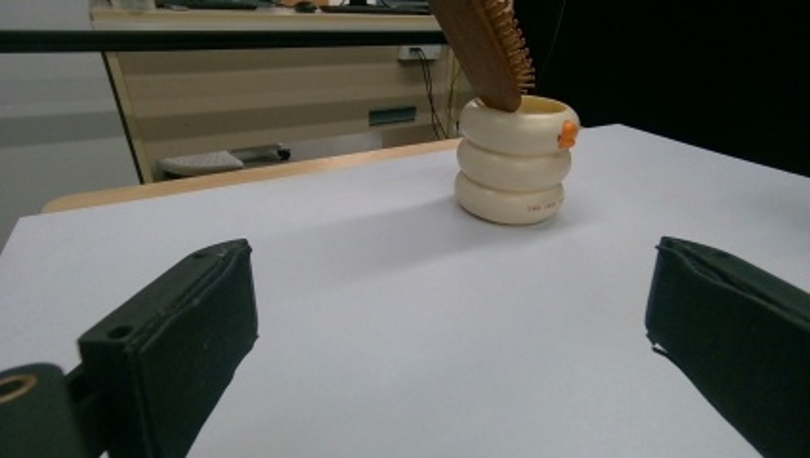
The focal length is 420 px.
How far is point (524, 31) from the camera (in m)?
1.440
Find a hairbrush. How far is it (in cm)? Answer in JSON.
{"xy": [476, 21], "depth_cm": 28.5}
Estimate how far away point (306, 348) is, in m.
0.236
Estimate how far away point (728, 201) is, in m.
0.441
